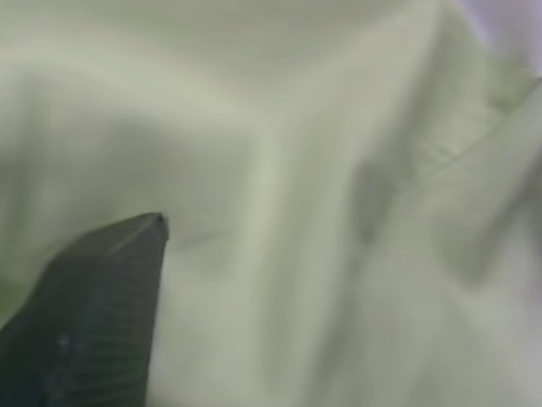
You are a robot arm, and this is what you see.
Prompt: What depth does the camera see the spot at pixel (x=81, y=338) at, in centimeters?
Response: 7cm

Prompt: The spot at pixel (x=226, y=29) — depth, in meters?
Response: 0.13m

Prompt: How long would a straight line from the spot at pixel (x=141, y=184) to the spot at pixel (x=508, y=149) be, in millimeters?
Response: 101mm

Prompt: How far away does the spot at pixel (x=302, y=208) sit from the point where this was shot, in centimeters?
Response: 12cm

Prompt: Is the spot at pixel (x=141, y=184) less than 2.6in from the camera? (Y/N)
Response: N

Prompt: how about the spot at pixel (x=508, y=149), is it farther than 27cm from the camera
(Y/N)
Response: N

